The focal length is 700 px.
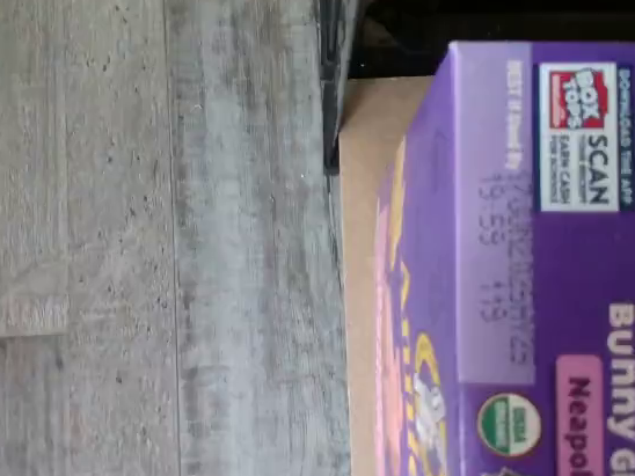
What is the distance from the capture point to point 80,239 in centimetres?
38.6

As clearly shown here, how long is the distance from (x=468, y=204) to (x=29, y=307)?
1.064 feet

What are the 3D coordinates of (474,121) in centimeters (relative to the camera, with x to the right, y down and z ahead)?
(2.6, -2.0, 11.7)

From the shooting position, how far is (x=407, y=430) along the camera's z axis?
0.573 ft

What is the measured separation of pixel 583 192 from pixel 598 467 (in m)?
0.044

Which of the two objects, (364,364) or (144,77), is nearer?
(364,364)

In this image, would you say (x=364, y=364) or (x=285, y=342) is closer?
(x=364, y=364)

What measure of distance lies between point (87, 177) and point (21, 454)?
0.151 metres

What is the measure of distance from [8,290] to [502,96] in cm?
33.5

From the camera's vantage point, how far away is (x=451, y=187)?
0.390ft

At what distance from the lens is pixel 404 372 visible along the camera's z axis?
0.176m

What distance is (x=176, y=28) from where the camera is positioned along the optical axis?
39.8 cm

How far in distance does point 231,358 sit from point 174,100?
147mm

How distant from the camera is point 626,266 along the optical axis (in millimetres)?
114

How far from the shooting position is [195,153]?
392 millimetres

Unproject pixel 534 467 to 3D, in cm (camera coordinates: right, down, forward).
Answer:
(3.5, 3.6, 11.1)

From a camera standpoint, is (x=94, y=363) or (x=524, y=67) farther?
(x=94, y=363)

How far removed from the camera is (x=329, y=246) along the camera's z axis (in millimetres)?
390

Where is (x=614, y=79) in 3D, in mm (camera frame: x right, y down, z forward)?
(50, -27, 117)

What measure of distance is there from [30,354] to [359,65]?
23.1 centimetres

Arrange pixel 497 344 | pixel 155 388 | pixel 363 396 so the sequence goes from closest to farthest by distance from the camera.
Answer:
1. pixel 497 344
2. pixel 363 396
3. pixel 155 388

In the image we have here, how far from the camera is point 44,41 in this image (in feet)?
1.296

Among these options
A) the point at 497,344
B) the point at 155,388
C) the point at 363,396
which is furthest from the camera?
the point at 155,388
